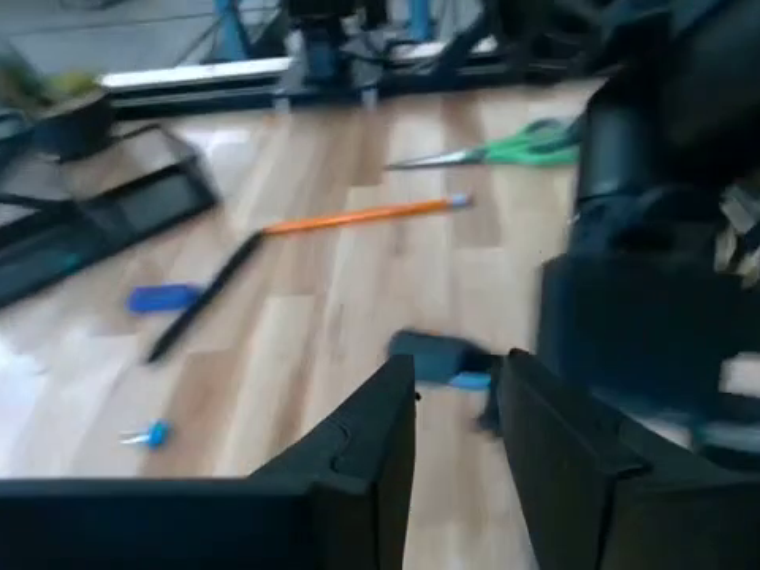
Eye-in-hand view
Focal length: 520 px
Question: Distance of the small blue eraser at pixel 159,298 from the gripper fingertips? Reply in plain English.
Answer: Distance from the fingertips to the small blue eraser at pixel 159,298: 32.7 cm.

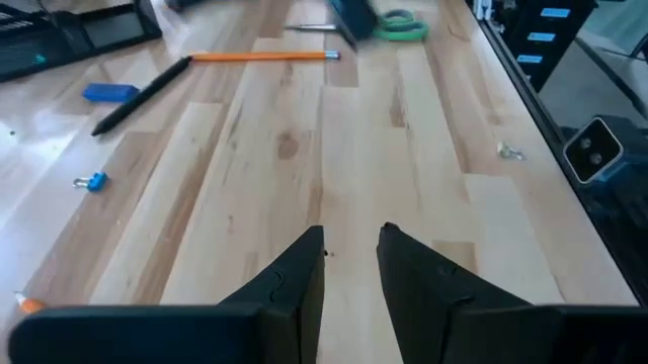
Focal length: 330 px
Question: Distance of the small blue eraser at pixel 102,92 from the gripper fingertips? Reply in plain English.
Answer: Distance from the fingertips to the small blue eraser at pixel 102,92: 33.5 cm.

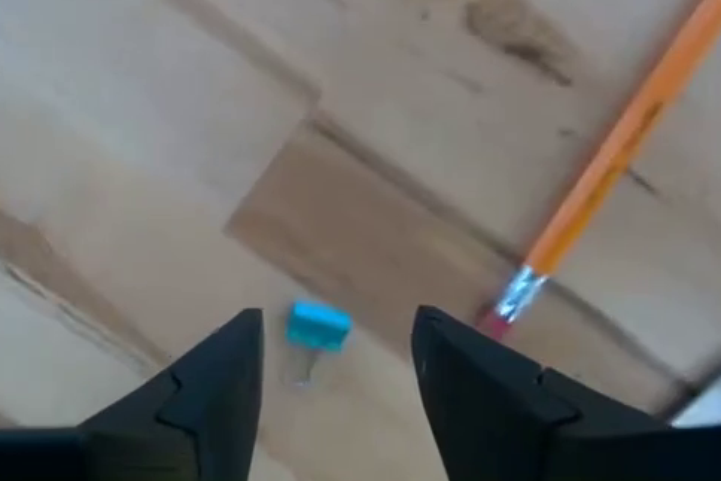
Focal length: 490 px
Question: Distance of the thin orange pencil from the gripper fingertips? Reply in plain English.
Answer: Distance from the fingertips to the thin orange pencil: 11.5 cm.

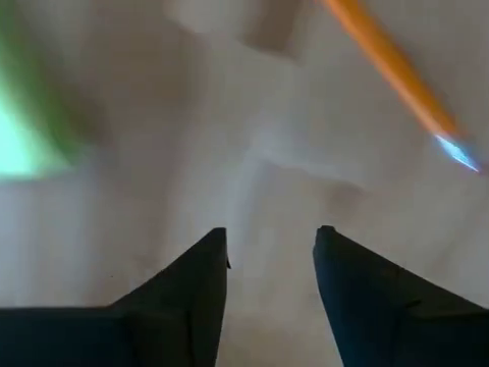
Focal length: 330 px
Question: Distance of the long orange pencil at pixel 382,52 from the gripper fingertips? Reply in plain English.
Answer: Distance from the fingertips to the long orange pencil: 7.4 cm.

